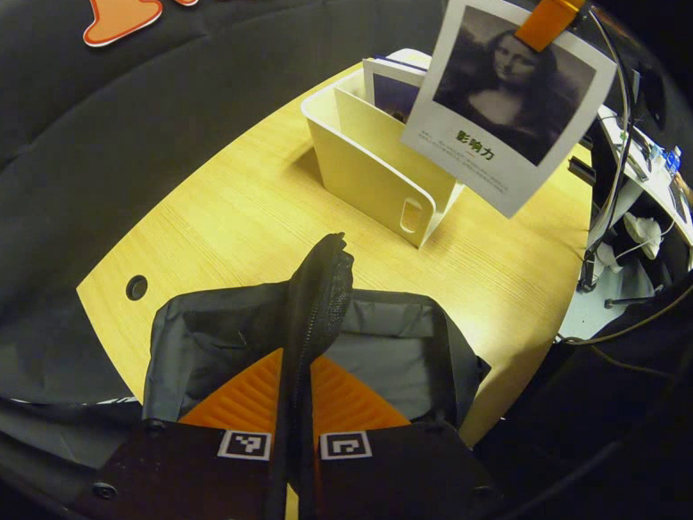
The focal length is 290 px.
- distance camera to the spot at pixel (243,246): 45 cm
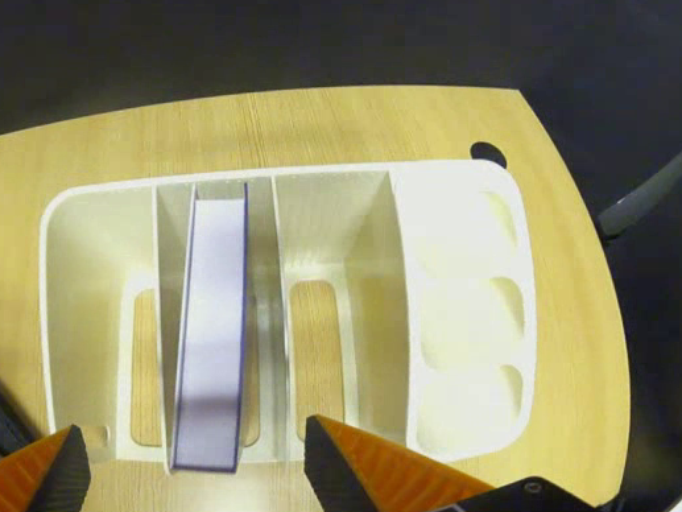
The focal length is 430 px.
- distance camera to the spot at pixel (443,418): 28 cm
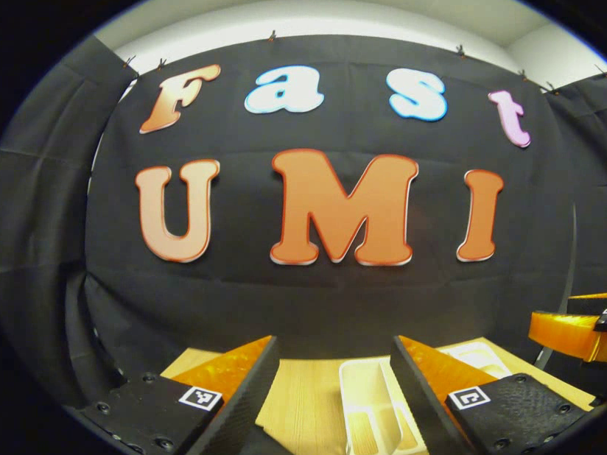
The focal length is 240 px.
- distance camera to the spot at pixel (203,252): 60 cm
